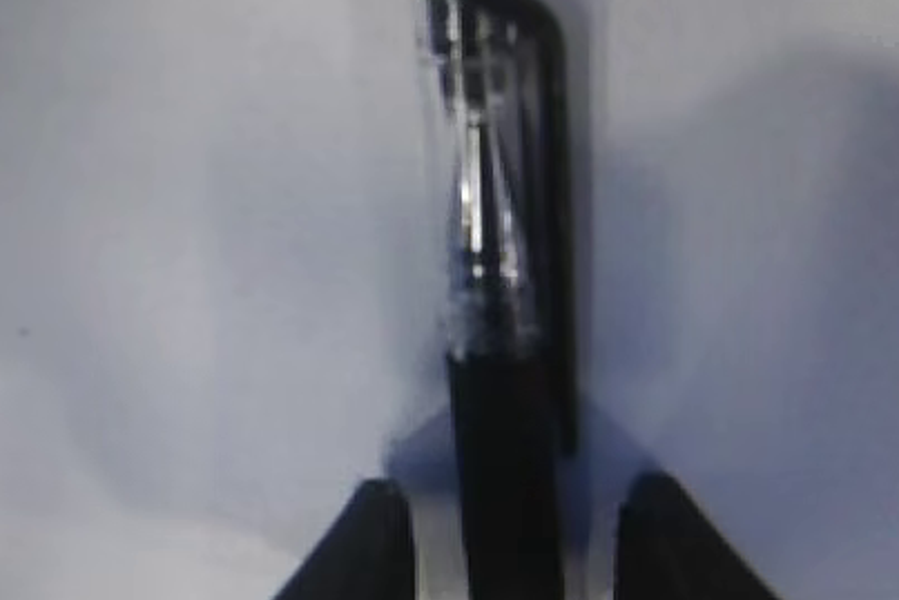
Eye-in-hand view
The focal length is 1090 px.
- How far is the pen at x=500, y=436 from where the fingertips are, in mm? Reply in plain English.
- Right now, the pen at x=500, y=436 is 17 millimetres from the gripper tips.
